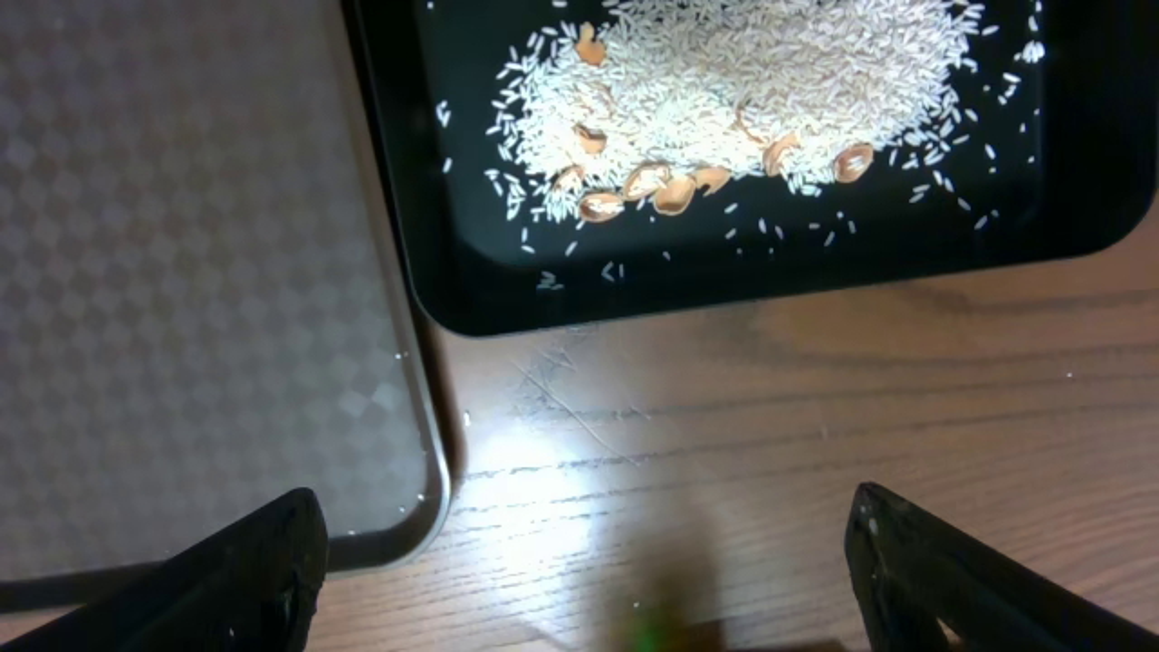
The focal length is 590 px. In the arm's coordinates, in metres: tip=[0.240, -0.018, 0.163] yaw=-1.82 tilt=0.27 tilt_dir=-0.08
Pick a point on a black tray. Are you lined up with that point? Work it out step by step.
Black tray: at (1072, 198)
Spot straight below the gripper: (594, 336)
Offset right in the image: about 0.199 m
Offset up in the image: about 0.062 m
Image right, in the arm's axes = (cos(yaw), sin(yaw)) = (cos(-1.82), sin(-1.82)) = (-0.247, -0.969)
Image up, in the arm's axes = (-sin(yaw), cos(yaw)) = (0.969, -0.247)
Move = offset right * image right + offset up * image up = 0.199 * (-0.247, -0.969) + 0.062 * (0.969, -0.247) = (0.011, -0.208) m
New position = tip + move = (0.240, -0.018) + (0.011, -0.208) = (0.251, -0.226) m
Length of the move = sqrt(0.011^2 + (-0.208)^2) = 0.208 m
Lined up (within 0.02 m)? 0.208 >= 0.02, so no
